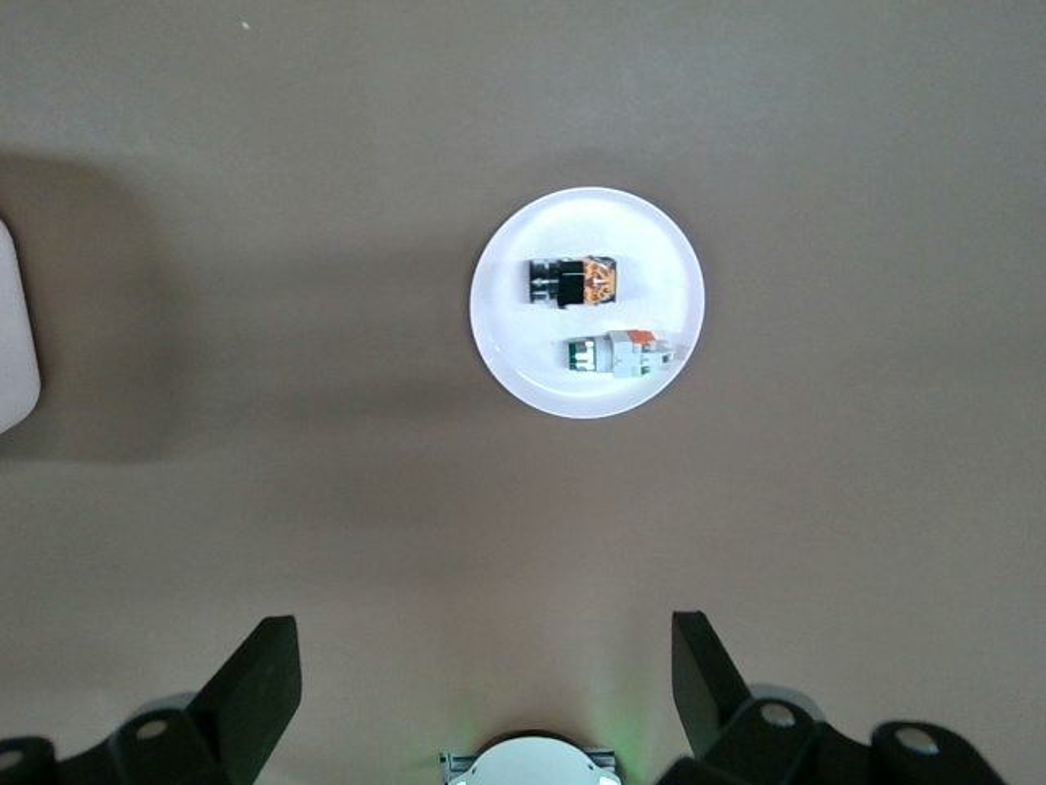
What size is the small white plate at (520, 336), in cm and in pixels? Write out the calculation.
Real span ~ 18.4 cm
Edges: (471, 302), (703, 302)
Span in pixels = 703 - 471 = 232 px
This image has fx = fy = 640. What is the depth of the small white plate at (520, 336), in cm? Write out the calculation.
Depth = focal length * real span / span in pixels = 640 * 18.4 / 232 = 50.8 cm
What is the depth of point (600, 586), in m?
0.605
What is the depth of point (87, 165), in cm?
48.0
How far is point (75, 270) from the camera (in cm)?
50.5
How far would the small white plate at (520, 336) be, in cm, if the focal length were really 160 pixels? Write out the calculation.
Depth = focal length * real span / span in pixels = 160 * 18.4 / 232 = 12.7 cm
